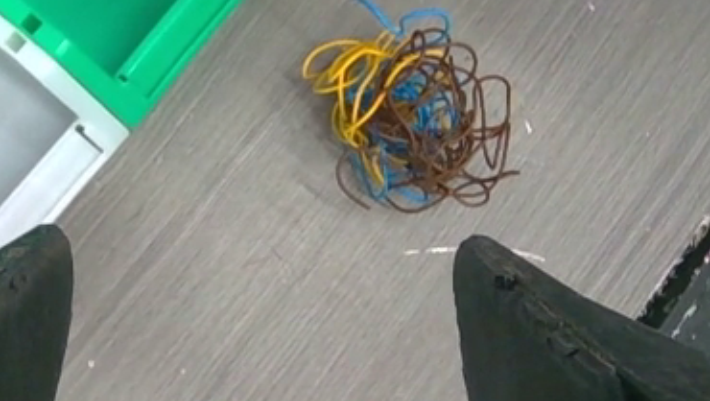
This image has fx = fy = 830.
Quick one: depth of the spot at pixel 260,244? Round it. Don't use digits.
Forty-three centimetres
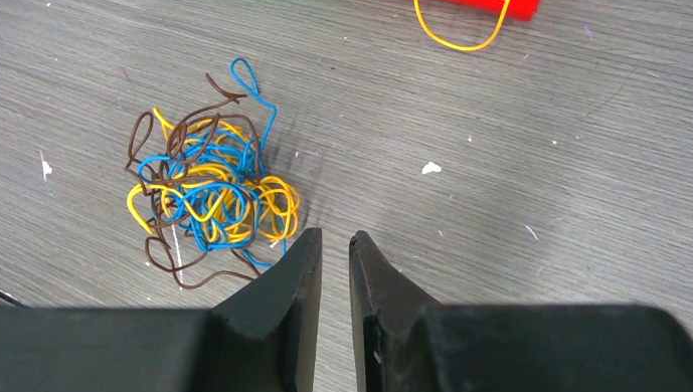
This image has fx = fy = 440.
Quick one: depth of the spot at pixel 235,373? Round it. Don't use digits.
Five centimetres
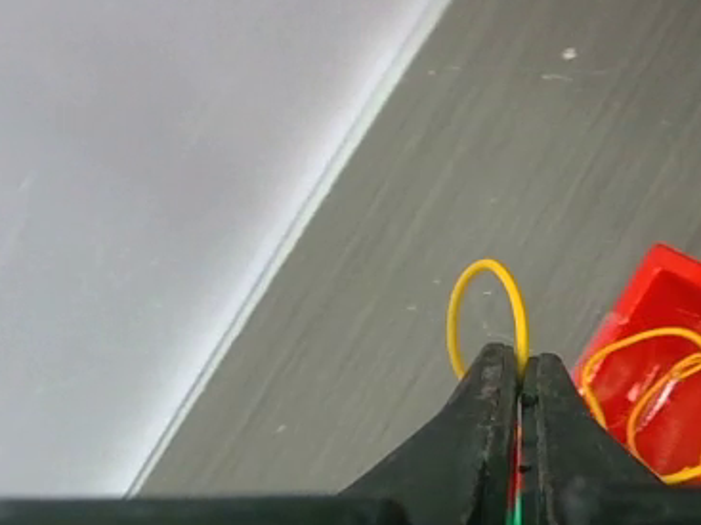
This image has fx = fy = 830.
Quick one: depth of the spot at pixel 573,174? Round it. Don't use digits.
Forty-five centimetres
